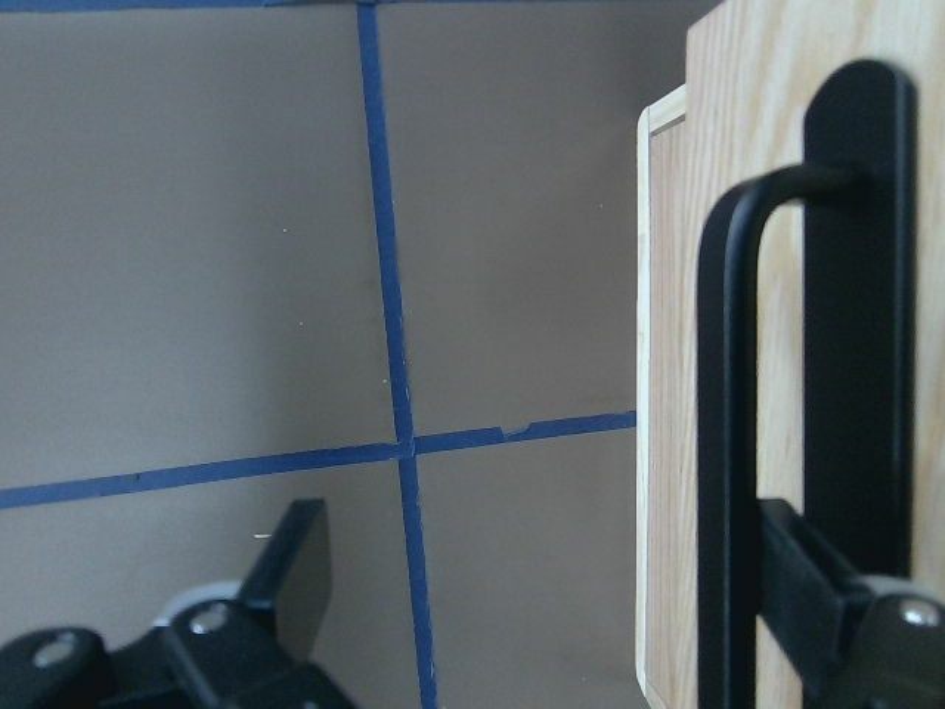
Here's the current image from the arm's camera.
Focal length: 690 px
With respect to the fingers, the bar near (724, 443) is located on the right.
